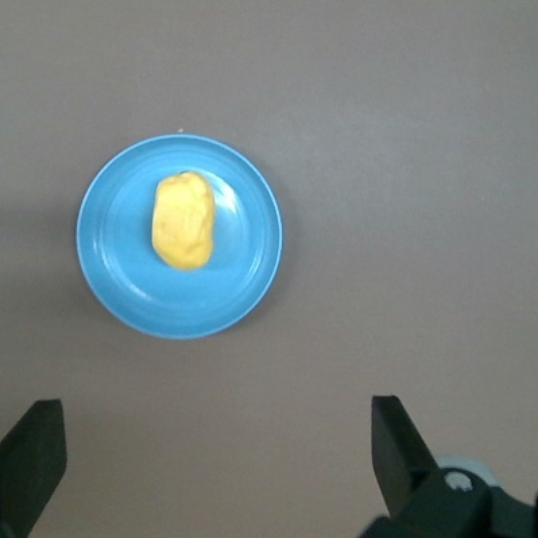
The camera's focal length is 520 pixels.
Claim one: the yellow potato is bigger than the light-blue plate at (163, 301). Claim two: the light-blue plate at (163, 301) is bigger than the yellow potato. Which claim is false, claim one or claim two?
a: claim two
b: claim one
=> b: claim one
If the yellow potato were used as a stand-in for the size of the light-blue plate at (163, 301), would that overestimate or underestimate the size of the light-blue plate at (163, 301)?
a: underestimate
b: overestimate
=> a: underestimate
